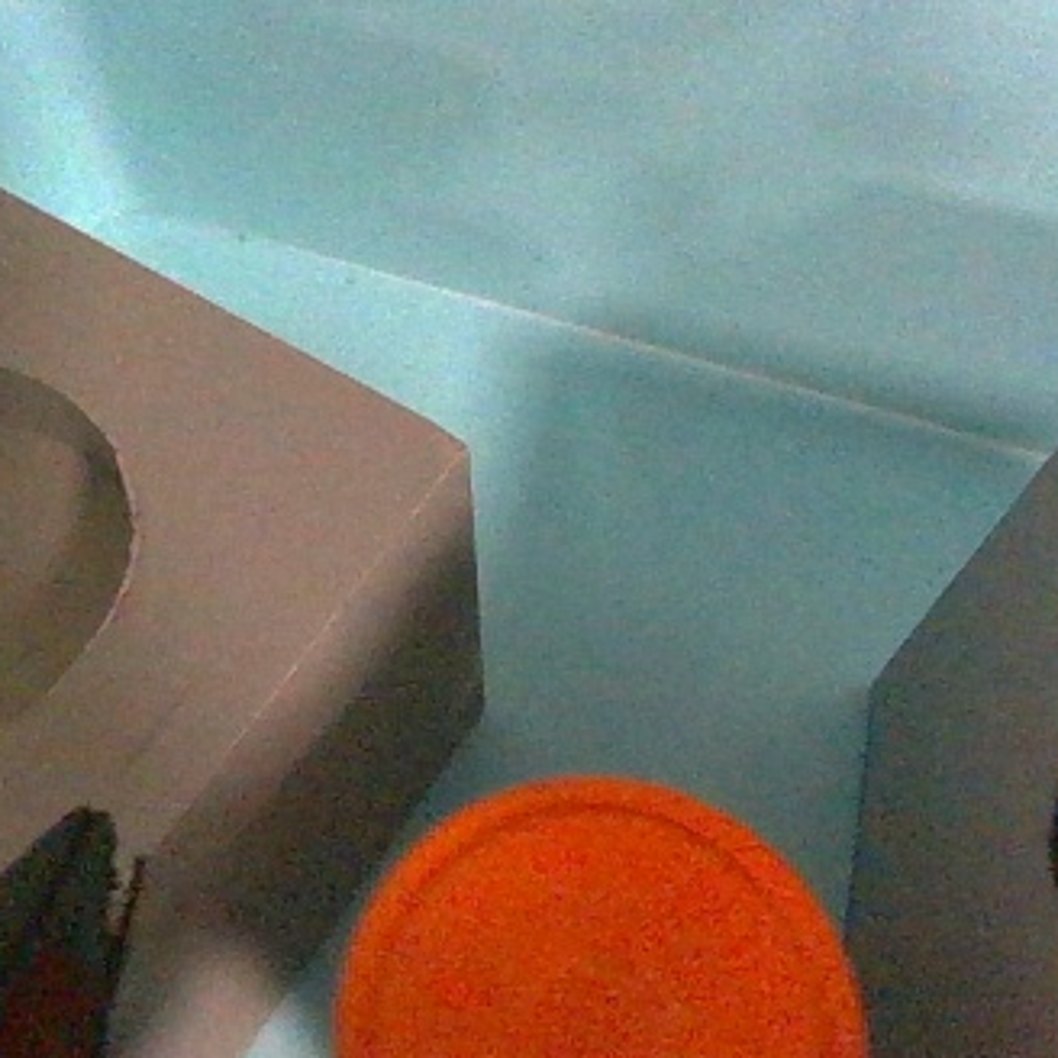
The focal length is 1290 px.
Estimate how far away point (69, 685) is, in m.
0.132
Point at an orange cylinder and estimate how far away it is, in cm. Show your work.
Position in the image: (601, 1027)
Edges: (333, 1033), (866, 1033)
Size in pixels = 866 - 333 = 533 px
Real size ≈ 4.9 cm
Depth = focal length · real size / size in pixels = 1290 · 4.9 / 533 = 11.9 cm
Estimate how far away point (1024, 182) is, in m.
0.191
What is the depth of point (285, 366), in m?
0.150
